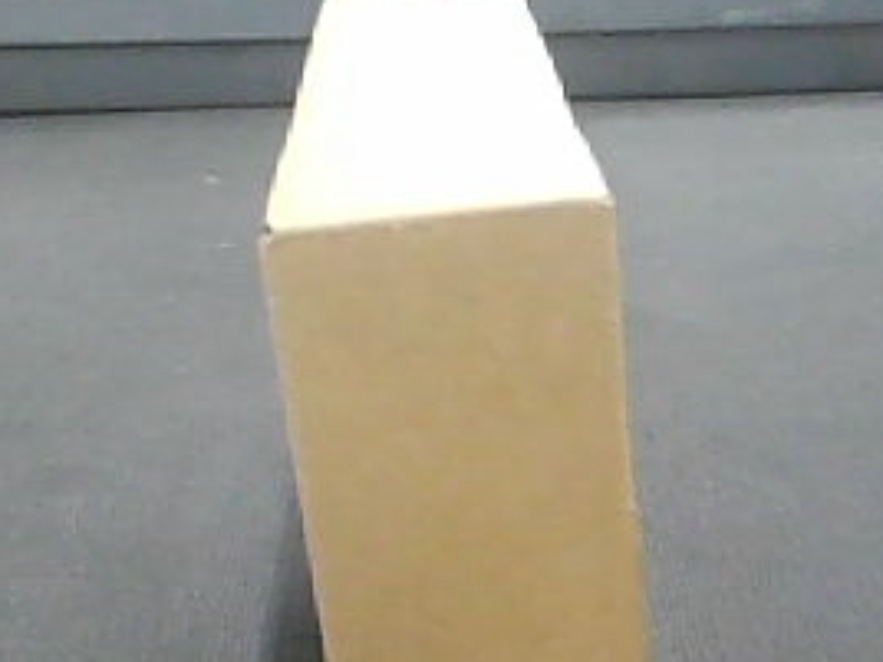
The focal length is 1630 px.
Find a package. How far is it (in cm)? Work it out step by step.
Pixel: (462, 449)
Endpoints: (295, 454), (626, 423)
Size in the image = sqrt((626 - 295)^2 + (454 - 423)^2) = 332 px
Physical size: about 5.1 cm
Depth = focal length * physical size / size in the image = 1630 * 5.1 / 332 = 25.0 cm
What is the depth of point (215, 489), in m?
0.502
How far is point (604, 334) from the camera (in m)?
0.243
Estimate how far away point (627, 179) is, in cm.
83.4
